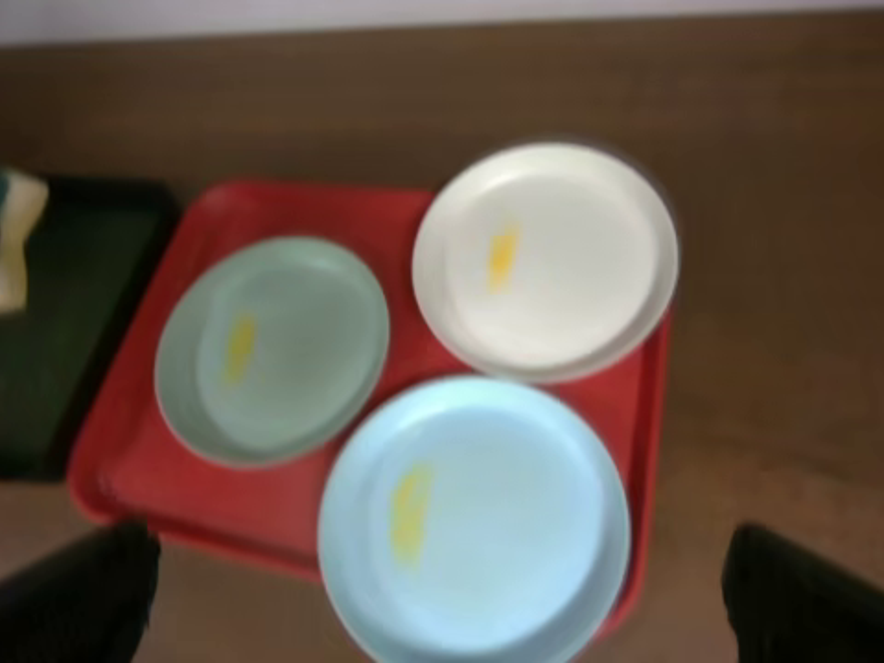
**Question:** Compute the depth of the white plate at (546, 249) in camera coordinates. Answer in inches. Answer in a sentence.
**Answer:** From the lens, the white plate at (546, 249) is about 17.6 in away.

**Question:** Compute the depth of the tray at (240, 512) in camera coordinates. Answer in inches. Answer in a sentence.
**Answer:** From the lens, the tray at (240, 512) is about 16.2 in away.

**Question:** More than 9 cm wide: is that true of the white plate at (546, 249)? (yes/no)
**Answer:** Yes

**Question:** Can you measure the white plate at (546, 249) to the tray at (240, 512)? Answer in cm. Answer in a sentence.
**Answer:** The segment joining the white plate at (546, 249) and the tray at (240, 512) has a length of 28.9 cm.

